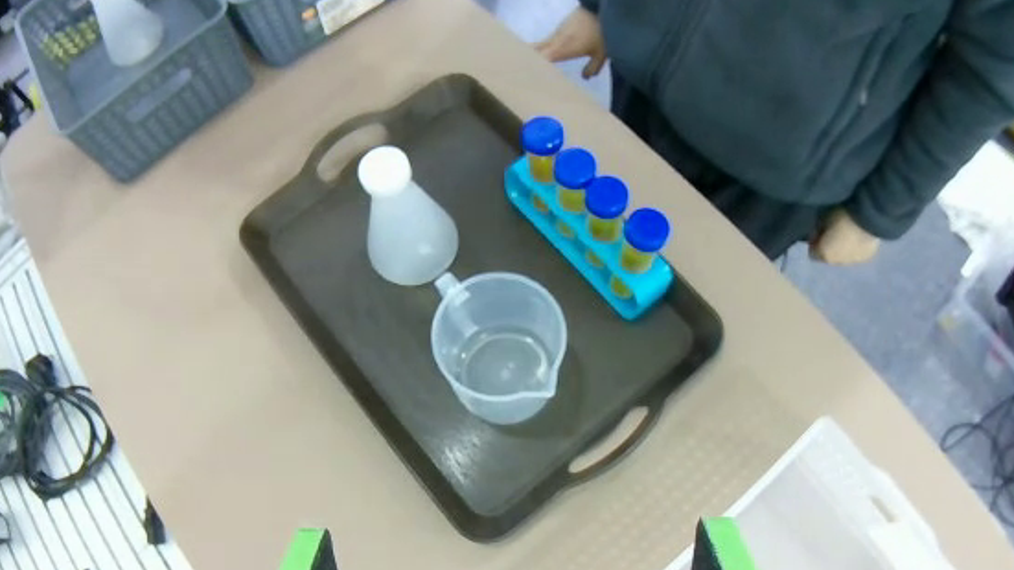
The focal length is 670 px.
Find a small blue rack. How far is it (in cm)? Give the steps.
Location: (648, 285)
Edge pixels: (517, 162), (656, 301)
Size in pixels = √((656 − 517)² + (301 − 162)²) = 197 px
Actual size ≈ 17.5 cm
Distance = focal length × actual size / size in pixels = 670 × 17.5 / 197 = 59.5 cm
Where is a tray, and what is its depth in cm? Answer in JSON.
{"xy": [490, 475], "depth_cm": 55.3}
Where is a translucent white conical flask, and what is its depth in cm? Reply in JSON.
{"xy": [413, 239], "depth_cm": 55.1}
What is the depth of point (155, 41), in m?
0.720
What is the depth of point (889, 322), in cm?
149.8
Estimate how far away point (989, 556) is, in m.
0.503
